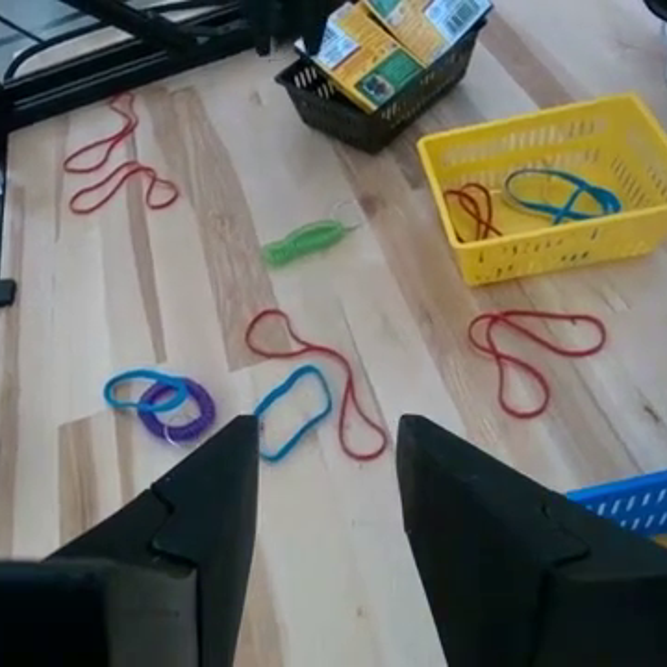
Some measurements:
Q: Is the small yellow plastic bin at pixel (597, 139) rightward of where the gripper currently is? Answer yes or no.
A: Yes
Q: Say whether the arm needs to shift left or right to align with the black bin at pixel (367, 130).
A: right
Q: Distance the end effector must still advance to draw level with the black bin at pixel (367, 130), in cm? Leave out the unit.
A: 41.7
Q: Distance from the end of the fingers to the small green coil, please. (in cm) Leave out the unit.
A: 38.6
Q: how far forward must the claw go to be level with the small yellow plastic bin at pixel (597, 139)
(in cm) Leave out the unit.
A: 36.8
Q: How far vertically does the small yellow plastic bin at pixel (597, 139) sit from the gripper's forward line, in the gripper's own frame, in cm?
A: up by 3.7
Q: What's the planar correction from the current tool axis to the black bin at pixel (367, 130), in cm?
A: right by 6.6 / up by 4.1
